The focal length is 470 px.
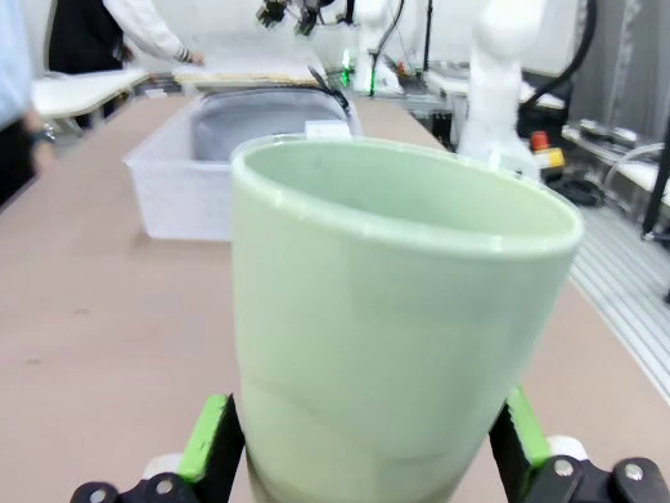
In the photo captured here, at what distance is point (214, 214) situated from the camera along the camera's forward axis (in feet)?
1.28

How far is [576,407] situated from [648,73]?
10.702ft

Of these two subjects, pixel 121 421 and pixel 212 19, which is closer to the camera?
pixel 121 421

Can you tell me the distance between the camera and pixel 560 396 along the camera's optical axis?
26.5 centimetres

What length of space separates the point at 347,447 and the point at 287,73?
1.75m

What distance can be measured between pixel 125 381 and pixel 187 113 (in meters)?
0.37

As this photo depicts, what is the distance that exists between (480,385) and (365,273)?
35 mm

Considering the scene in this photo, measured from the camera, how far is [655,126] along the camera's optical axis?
2.57 meters

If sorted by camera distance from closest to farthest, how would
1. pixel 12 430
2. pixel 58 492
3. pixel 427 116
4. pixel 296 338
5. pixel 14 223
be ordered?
pixel 296 338 → pixel 58 492 → pixel 12 430 → pixel 14 223 → pixel 427 116

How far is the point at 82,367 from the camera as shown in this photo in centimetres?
25.7

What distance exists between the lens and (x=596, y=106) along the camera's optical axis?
9.796ft

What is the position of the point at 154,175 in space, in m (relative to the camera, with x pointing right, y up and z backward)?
(-0.150, 0.064, -0.367)

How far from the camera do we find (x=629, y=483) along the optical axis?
82mm

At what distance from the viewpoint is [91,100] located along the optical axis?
985 mm

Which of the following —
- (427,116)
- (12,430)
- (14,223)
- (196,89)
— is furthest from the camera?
(427,116)

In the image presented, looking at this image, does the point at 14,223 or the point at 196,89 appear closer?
the point at 14,223

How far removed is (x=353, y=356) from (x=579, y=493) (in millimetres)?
69

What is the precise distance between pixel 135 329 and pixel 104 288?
62 mm

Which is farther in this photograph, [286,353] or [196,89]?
[196,89]

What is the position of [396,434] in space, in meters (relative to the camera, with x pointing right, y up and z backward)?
(0.012, -0.035, -0.085)

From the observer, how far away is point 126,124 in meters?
0.76

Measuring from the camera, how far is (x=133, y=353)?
275 millimetres

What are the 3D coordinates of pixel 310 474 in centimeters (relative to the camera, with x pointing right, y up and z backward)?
(-0.5, -5.0, -9.6)
